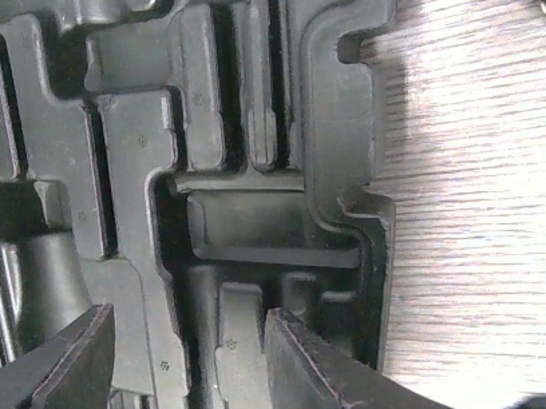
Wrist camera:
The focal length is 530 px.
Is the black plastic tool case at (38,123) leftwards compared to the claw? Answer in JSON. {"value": true}
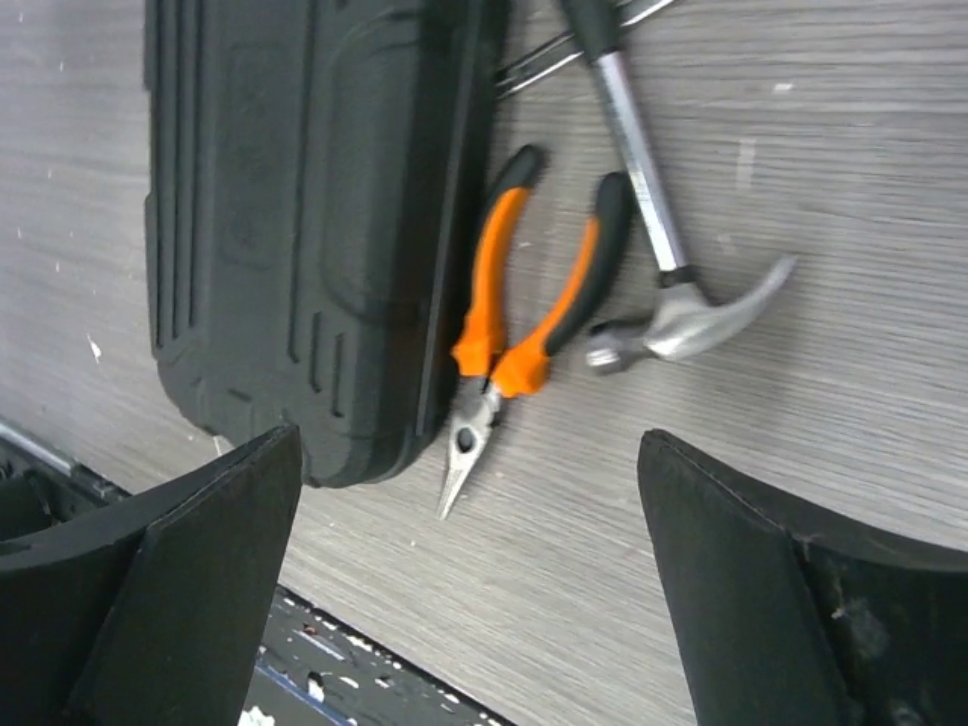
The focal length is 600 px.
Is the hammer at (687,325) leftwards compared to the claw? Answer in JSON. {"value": false}
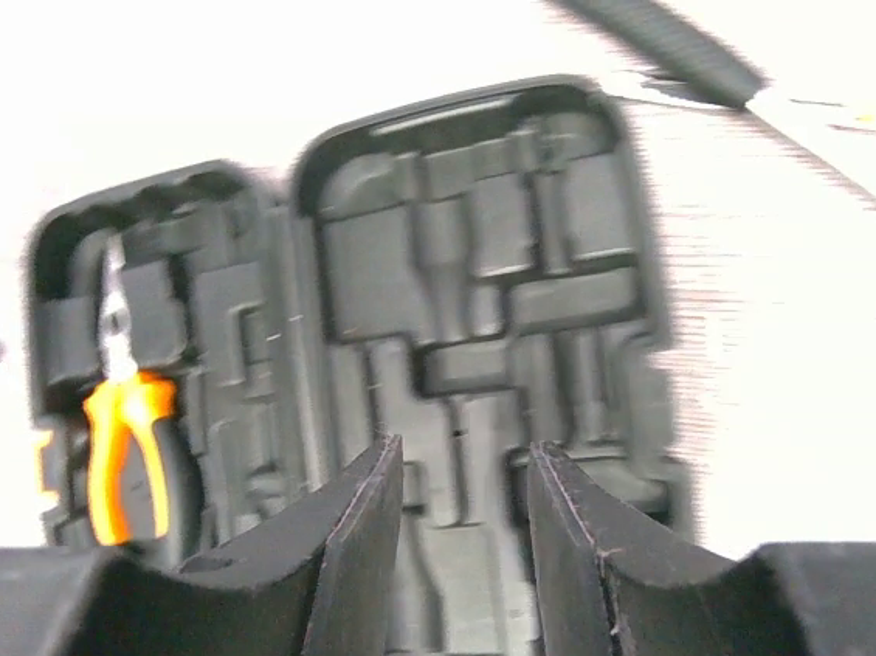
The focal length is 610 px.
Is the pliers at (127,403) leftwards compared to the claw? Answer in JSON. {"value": true}
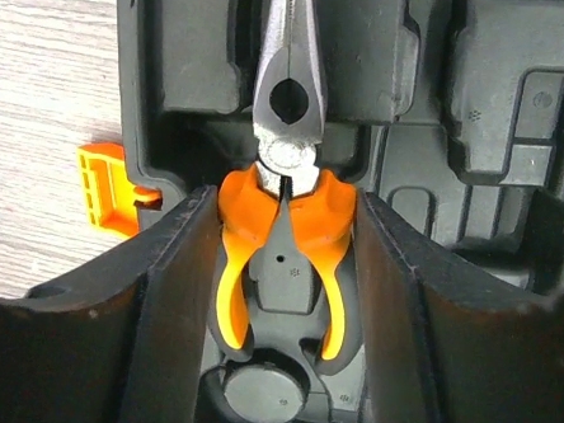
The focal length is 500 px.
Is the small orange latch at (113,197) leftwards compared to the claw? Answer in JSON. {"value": true}
